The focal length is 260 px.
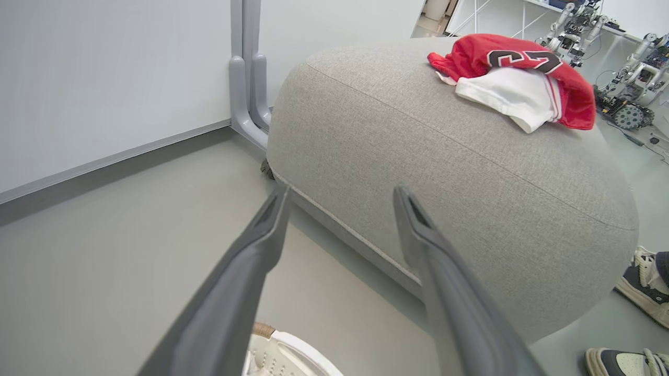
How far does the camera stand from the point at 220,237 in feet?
1.630

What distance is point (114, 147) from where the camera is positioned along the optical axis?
475 mm

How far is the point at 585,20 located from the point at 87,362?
4.033 meters

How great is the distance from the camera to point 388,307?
476 millimetres

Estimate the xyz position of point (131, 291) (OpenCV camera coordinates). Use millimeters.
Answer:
(-321, 177, 388)

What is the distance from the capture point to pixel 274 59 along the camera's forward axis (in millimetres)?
687

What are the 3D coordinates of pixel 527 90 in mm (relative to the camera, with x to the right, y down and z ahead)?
(247, -115, 322)

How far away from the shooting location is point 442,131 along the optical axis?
0.322 metres

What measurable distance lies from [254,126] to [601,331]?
3.159 feet

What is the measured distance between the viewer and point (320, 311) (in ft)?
1.445

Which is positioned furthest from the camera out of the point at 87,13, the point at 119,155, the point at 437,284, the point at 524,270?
the point at 119,155

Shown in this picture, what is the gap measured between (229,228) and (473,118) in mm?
472

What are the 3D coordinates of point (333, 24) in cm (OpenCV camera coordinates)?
(-0.7, -48.1, 78.6)

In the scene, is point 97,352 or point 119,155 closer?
point 97,352

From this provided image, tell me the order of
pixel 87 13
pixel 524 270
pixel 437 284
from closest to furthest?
pixel 437 284, pixel 524 270, pixel 87 13

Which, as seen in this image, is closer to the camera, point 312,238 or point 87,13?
point 87,13

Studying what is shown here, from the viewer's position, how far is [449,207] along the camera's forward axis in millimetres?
319

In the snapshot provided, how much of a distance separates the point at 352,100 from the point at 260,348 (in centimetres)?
33.3

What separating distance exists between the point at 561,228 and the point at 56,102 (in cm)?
71.1

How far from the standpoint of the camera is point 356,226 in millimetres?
427

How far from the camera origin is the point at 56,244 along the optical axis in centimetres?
40.7

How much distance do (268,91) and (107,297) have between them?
23.11 inches
